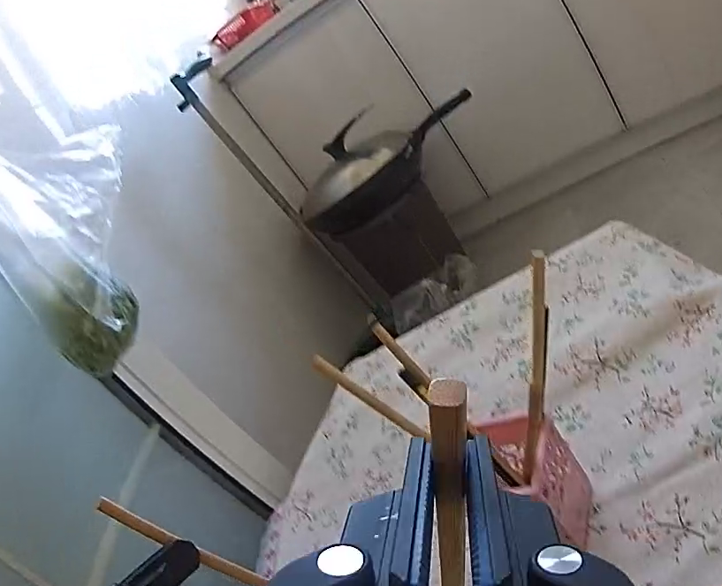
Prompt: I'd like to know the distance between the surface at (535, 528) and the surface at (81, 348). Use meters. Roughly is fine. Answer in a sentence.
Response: The segment joining the surface at (535, 528) and the surface at (81, 348) has a length of 0.49 meters.

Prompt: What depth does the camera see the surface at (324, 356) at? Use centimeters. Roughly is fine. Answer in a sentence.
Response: Relative to the camera, the surface at (324, 356) sits at a depth of 118 centimeters.

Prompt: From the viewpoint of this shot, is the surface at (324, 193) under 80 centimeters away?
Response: no

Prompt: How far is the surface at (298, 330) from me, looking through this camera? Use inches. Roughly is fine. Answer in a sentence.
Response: The surface at (298, 330) has a depth from the camera of 45 inches.

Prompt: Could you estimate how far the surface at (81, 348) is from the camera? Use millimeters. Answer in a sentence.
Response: The range from the camera to the surface at (81, 348) is 470 millimeters.

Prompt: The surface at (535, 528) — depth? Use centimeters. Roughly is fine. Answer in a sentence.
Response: In camera coordinates, the surface at (535, 528) has a depth of 9 centimeters.

